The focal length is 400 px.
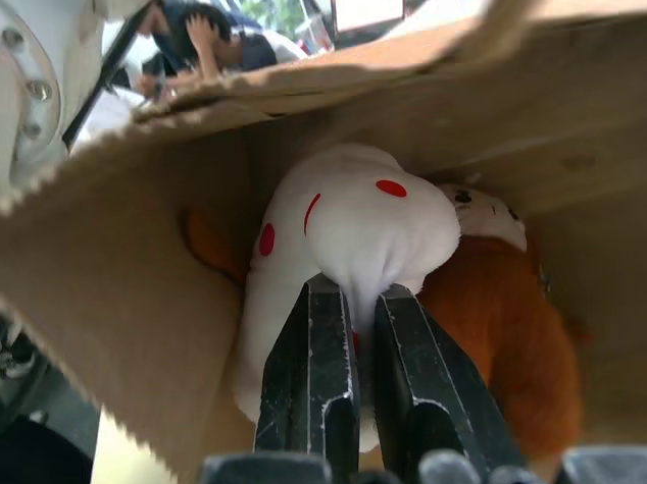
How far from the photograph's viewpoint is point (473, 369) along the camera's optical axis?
0.215 feet

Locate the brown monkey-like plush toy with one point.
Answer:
[498,324]

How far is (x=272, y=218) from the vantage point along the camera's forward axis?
12.0 centimetres

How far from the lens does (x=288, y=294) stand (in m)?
0.11

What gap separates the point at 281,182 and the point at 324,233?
0.144 feet

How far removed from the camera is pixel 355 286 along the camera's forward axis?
0.08m

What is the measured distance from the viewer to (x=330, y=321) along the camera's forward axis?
7.1 centimetres

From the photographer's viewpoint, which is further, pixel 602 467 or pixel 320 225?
pixel 320 225

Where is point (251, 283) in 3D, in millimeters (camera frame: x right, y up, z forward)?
(-21, -12, 118)

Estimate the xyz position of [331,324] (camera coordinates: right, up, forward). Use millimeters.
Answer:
(1, -15, 71)

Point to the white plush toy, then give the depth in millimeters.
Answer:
(356, 217), 86 millimeters

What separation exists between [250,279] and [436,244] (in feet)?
0.18

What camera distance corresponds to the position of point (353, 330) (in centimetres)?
8.0

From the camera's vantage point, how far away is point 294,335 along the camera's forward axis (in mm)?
71

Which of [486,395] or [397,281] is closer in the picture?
[486,395]

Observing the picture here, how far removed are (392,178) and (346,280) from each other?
0.107 feet

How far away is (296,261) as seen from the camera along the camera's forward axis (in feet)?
0.34

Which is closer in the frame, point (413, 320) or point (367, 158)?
point (413, 320)
